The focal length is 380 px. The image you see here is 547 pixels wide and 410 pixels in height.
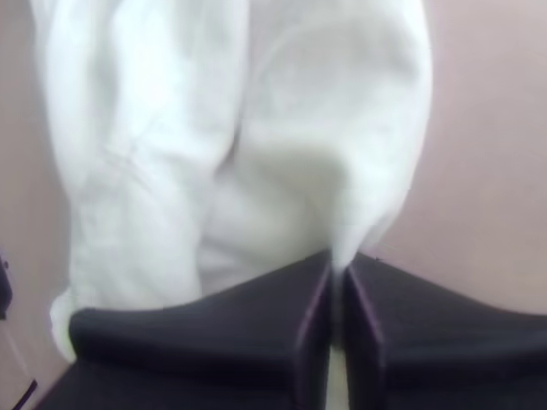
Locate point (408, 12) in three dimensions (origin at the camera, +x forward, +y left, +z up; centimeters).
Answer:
(8.8, -3.5, 5.2)

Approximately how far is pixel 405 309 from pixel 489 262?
2.62 inches

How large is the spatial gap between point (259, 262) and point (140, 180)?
47 millimetres

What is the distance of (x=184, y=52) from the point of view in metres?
0.12

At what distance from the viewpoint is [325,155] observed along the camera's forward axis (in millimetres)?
100

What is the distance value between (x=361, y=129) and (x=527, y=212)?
5.9 centimetres

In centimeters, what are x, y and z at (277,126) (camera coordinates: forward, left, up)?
(10.8, -0.1, 2.2)

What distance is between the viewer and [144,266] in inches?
4.74

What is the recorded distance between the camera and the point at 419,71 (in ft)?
0.30

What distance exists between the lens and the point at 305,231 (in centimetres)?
10.9

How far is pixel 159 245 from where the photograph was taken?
0.393 feet

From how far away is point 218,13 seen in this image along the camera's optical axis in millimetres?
115

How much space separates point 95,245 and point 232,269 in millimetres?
52

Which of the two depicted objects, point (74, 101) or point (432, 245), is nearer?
point (432, 245)

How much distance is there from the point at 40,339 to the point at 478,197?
10.84 inches

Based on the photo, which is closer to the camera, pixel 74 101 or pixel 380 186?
pixel 380 186

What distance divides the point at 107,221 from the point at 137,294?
0.03 m

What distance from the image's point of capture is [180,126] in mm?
120

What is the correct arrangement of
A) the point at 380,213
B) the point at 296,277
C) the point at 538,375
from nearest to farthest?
the point at 538,375 < the point at 296,277 < the point at 380,213

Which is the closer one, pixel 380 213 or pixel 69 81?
pixel 380 213

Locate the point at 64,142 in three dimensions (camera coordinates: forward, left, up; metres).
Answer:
(0.142, 0.089, 0.023)

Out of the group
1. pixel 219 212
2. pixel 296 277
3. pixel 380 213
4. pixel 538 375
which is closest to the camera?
pixel 538 375

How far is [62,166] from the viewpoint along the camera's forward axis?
14.4 cm
